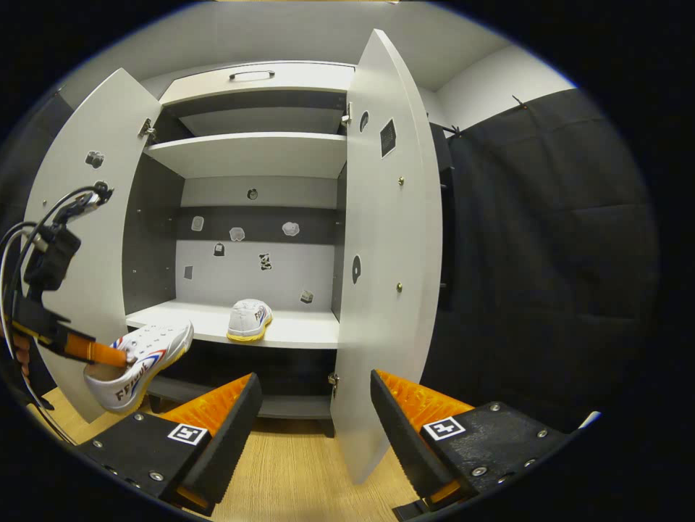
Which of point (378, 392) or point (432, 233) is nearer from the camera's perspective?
point (378, 392)

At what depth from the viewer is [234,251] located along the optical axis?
616mm

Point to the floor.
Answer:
[295, 470]

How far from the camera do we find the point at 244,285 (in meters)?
0.625

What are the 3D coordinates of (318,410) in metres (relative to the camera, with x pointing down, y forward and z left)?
(0.360, 0.394, 0.046)

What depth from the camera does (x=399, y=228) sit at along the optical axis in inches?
7.59

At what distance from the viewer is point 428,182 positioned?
152mm

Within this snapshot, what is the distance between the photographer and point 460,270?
0.959 m

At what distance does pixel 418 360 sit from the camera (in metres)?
0.153

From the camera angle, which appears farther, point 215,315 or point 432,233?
point 215,315

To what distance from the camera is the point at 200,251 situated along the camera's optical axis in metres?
0.590

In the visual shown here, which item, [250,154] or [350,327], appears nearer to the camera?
[350,327]

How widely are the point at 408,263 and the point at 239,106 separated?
2.045 feet

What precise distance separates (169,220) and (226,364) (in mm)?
506

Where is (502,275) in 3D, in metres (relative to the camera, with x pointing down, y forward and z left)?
(0.057, 0.778, -0.627)

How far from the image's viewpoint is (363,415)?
0.219 meters

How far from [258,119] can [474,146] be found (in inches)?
41.27

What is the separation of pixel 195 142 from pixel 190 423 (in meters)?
0.548
